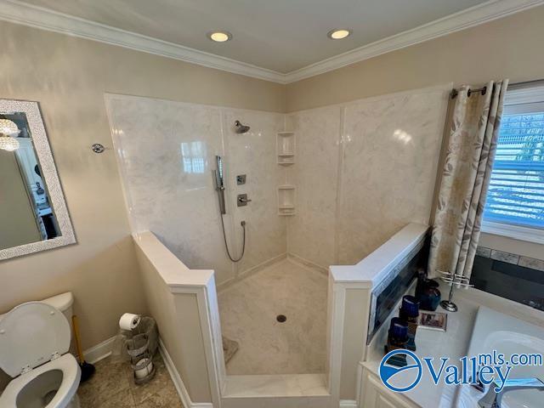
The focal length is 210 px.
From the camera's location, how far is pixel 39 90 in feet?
4.50

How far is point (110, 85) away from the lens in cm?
160

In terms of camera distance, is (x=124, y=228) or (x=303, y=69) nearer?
(x=124, y=228)

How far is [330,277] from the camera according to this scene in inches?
46.9

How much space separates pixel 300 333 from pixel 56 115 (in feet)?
8.45

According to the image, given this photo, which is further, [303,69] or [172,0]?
[303,69]

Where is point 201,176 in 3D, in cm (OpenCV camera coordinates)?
(-74, -29, 219)

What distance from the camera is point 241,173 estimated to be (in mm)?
2533

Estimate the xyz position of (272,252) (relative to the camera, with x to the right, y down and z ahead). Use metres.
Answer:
(0.01, 0.70, 3.09)

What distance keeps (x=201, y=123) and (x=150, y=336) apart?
1.95 m

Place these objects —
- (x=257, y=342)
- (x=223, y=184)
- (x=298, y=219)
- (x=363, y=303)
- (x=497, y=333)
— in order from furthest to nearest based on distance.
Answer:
(x=298, y=219)
(x=223, y=184)
(x=257, y=342)
(x=497, y=333)
(x=363, y=303)

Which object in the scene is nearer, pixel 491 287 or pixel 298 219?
pixel 491 287

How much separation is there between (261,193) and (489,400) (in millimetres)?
2398

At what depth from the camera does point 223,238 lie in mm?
2498

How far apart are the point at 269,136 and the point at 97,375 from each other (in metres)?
2.81

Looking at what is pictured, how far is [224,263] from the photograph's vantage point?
258 centimetres

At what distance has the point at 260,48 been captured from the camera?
1.91 meters

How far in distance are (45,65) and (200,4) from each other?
108cm

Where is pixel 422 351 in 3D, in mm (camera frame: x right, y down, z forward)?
(976, 954, 1367)

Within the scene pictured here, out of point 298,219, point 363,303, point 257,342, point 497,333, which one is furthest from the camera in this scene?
point 298,219

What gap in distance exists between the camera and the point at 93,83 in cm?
154

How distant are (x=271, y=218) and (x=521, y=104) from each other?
2.45 metres

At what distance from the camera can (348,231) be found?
2469mm
